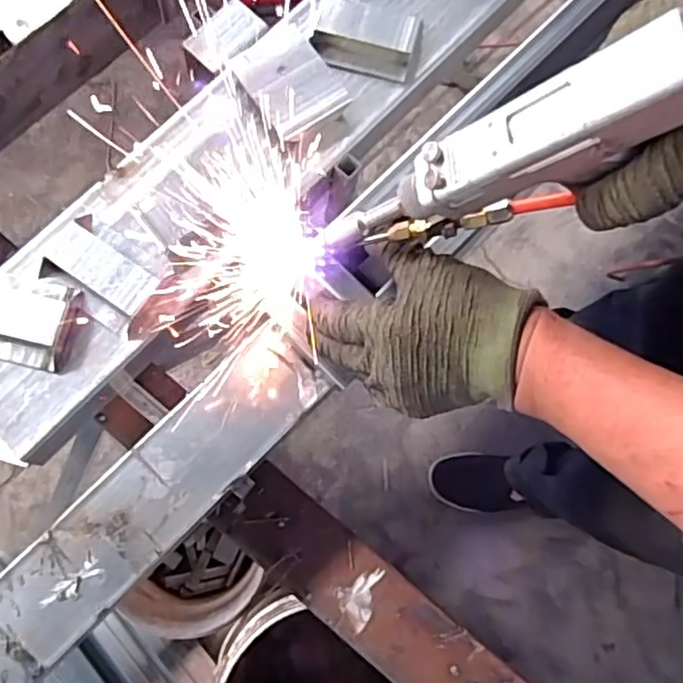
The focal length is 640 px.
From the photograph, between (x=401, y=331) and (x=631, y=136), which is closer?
(x=631, y=136)

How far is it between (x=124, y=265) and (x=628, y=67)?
40.5 centimetres

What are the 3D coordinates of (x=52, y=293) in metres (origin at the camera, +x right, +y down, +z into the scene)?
(-0.255, -0.042, 0.542)

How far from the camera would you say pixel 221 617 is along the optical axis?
0.961 m

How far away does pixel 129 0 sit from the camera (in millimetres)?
637

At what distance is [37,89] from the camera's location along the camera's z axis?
2.016ft

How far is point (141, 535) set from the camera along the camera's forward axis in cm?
48.8

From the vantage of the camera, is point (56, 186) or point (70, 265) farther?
point (56, 186)

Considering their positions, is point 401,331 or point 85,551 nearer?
point 401,331

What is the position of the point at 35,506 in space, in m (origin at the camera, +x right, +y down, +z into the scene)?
(-0.584, 0.315, 1.161)

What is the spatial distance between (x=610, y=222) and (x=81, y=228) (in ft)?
1.394

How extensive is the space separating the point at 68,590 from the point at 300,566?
208 millimetres

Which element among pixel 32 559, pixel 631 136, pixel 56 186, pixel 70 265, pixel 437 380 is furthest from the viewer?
pixel 56 186

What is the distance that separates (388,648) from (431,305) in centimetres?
35.3

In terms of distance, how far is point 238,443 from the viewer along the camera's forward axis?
1.687 ft

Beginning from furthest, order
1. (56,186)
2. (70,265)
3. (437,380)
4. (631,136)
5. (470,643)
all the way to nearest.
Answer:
1. (56,186)
2. (470,643)
3. (70,265)
4. (437,380)
5. (631,136)

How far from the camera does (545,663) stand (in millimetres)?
1242

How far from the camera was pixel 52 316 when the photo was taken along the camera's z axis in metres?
0.528

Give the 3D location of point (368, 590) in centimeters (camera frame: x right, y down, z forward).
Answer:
(2.3, 23.0, 59.1)

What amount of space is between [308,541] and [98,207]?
1.197 ft

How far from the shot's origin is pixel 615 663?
1.238 meters

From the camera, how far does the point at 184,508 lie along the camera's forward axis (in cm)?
49.4

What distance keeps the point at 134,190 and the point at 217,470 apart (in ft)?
0.890
